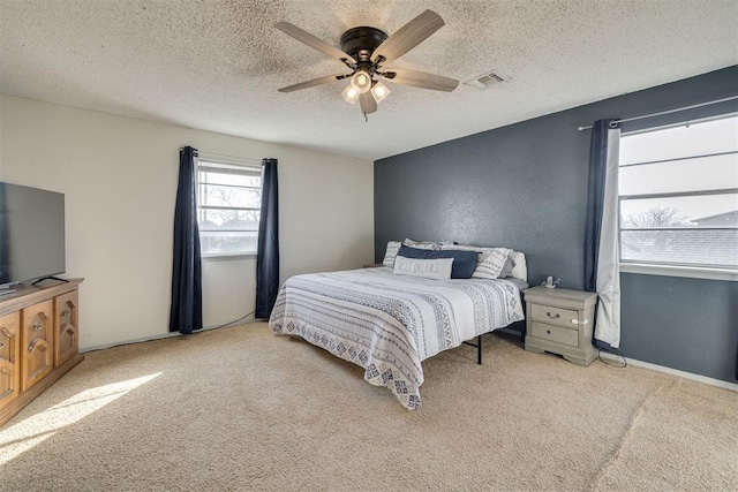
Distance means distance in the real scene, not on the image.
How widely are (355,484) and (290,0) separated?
7.86 ft

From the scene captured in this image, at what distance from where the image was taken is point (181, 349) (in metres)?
3.16

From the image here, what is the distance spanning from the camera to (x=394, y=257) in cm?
429

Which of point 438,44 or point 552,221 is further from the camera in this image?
point 552,221

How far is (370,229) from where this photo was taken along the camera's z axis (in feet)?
17.7

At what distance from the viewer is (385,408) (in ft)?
6.86

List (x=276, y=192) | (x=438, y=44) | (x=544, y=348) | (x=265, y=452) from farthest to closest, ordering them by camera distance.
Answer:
1. (x=276, y=192)
2. (x=544, y=348)
3. (x=438, y=44)
4. (x=265, y=452)

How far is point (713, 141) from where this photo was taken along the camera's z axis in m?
2.44

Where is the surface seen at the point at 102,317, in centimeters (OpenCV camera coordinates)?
(-269, 72, 319)

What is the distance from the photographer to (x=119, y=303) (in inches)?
129

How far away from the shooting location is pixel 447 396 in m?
2.23

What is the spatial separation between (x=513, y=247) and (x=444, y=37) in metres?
2.40

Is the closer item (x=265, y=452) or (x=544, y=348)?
(x=265, y=452)

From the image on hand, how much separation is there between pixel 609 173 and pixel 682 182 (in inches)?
19.5

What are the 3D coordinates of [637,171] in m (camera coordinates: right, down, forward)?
(2.39, -0.67, 2.82)

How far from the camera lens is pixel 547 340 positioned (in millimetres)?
2947

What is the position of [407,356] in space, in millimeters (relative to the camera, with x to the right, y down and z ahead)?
(251, 721, 2061)

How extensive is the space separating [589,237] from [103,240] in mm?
4727

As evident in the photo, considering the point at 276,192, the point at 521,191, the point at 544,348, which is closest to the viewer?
the point at 544,348

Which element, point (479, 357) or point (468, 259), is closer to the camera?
point (479, 357)

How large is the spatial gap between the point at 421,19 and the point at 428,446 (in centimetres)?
215

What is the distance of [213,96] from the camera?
9.07 feet

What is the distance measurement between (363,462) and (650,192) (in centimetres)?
313
